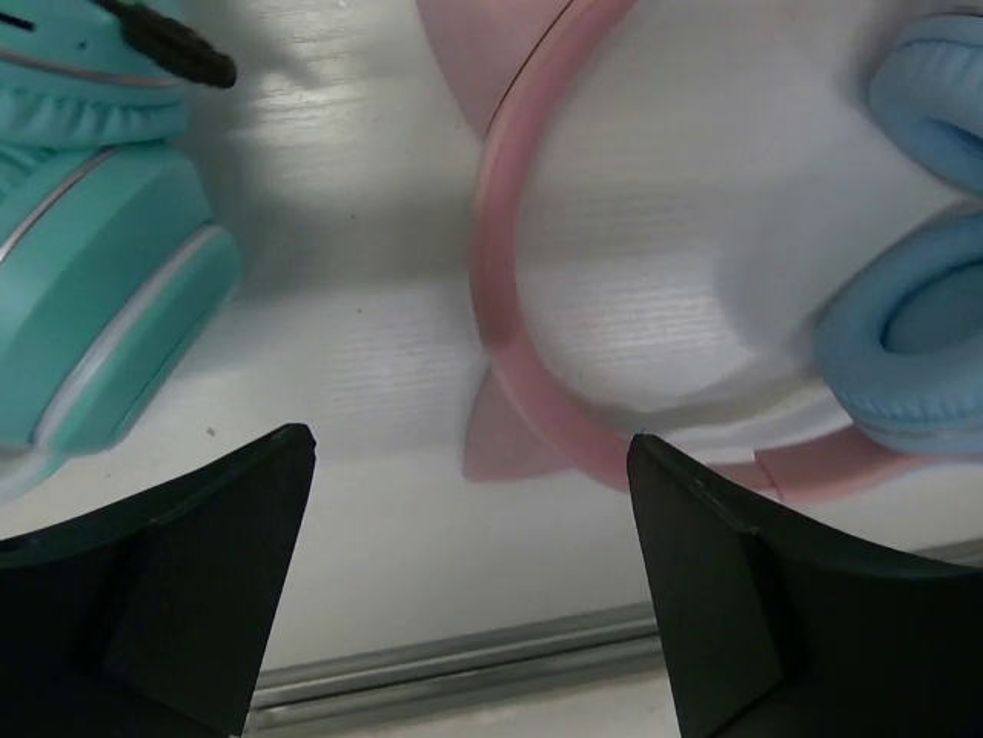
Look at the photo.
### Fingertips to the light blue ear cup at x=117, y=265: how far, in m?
About 0.084 m.

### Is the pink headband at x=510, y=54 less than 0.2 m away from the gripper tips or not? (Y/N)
Y.

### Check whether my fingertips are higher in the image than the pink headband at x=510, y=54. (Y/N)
N.

